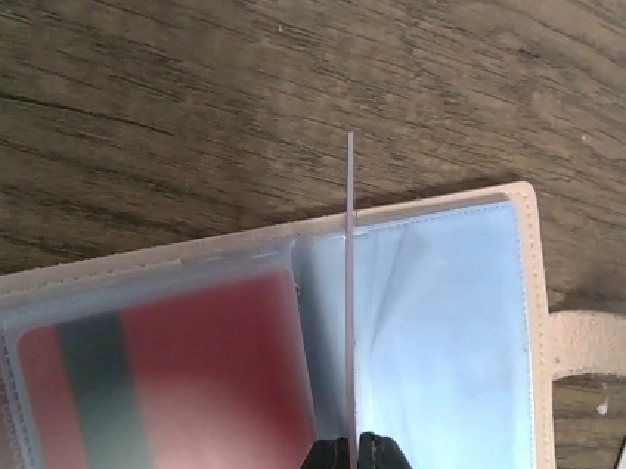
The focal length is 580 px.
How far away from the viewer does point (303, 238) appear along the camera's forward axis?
0.444 ft

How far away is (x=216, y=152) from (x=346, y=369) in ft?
0.19

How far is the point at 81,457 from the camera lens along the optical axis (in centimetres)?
11.1

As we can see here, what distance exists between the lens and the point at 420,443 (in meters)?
0.15

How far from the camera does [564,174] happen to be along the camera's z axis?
17.3 centimetres

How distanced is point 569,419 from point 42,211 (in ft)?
0.54

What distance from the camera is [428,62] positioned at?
15.1 cm

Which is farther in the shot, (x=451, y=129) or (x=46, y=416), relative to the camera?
(x=451, y=129)

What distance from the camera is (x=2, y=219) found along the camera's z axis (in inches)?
4.47

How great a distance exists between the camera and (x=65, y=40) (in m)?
0.12

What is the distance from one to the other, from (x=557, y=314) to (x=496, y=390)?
33 millimetres

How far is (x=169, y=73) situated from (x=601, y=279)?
0.14 m

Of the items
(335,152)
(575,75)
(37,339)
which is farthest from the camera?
(575,75)

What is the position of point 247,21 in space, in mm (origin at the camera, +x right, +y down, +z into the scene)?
(-14, -47, 131)

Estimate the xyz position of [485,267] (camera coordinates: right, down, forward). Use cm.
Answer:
(4.6, 0.9, 15.3)

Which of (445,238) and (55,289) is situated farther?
(445,238)

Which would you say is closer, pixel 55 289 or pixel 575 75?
pixel 55 289

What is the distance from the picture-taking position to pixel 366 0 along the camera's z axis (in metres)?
0.14

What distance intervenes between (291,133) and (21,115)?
5.5cm

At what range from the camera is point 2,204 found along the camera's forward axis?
0.11m

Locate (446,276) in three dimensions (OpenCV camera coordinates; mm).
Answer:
(35, 11, 148)

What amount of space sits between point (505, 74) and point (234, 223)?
89 millimetres

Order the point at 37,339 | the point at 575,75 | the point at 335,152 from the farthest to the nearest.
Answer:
the point at 575,75, the point at 335,152, the point at 37,339
